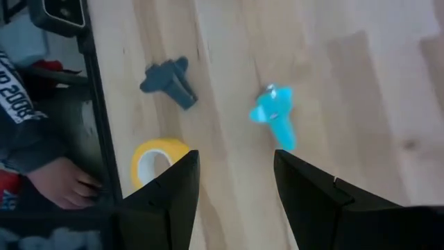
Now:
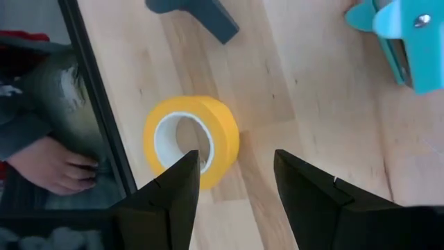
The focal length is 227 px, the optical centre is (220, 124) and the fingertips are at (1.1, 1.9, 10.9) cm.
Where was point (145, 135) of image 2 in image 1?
[132, 165]
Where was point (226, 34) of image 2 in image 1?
[186, 106]
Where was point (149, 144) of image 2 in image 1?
[134, 172]
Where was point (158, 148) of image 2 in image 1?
[140, 175]
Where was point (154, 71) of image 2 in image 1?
[143, 121]
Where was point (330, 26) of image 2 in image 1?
[249, 103]
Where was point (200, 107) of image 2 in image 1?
[169, 146]
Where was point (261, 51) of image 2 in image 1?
[210, 115]
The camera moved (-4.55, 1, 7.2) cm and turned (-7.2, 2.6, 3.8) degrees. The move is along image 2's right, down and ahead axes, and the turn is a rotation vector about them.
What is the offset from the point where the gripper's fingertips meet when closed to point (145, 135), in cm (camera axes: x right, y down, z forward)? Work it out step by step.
In image 1: (132, 165)
Lens distortion: small
Without the rotation = (132, 165) rotated by (7.2, -2.6, -3.8) degrees = (123, 143)
Shift in x = 123 - 145 = -22 px
Pixels from centre = 123 - 220 = -97 px
Depth = (focal length * move right - pixels from centre * move ahead) / shift = (227 * (-4.55) - (-97) * 7.2) / (-22) = (-1032.85 - (-698.4)) / (-22) = -334.45 / (-22) = 15.2 cm
Right of the camera = (x - centre x) * depth / focal length = (145 - 220) * 15.2 / 227 = -5.0 cm
Down from the camera = (y - centre y) * depth / focal length = (135 - 124) * 15.2 / 227 = 0.7 cm
From the fingertips = (right, down, depth) - fingertips = (-5.0, 0.7, 15.2) - (1.1, 1.9, 10.9) = (-6.1, -1.2, 4.3) cm
Would the fingertips close on that exact spot? no
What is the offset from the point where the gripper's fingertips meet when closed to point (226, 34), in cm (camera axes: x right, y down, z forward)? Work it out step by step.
In image 1: (186, 106)
Lens distortion: small
Without the rotation = (186, 106) rotated by (7.2, -2.6, -3.8) degrees = (173, 79)
Shift in x = 173 - 226 = -53 px
Pixels from centre = 173 - 220 = -47 px
Depth = (focal length * move right - pixels from centre * move ahead) / shift = (227 * (-4.55) - (-47) * 7.2) / (-53) = (-1032.85 - (-338.4)) / (-53) = -694.45 / (-53) = 13.1 cm
Right of the camera = (x - centre x) * depth / focal length = (226 - 220) * 13.1 / 227 = 0.3 cm
Down from the camera = (y - centre y) * depth / focal length = (34 - 124) * 13.1 / 227 = -5.2 cm
From the fingertips = (right, down, depth) - fingertips = (0.3, -5.2, 13.1) - (1.1, 1.9, 10.9) = (-0.8, -7.1, 2.2) cm
Would the fingertips close on that exact spot? no
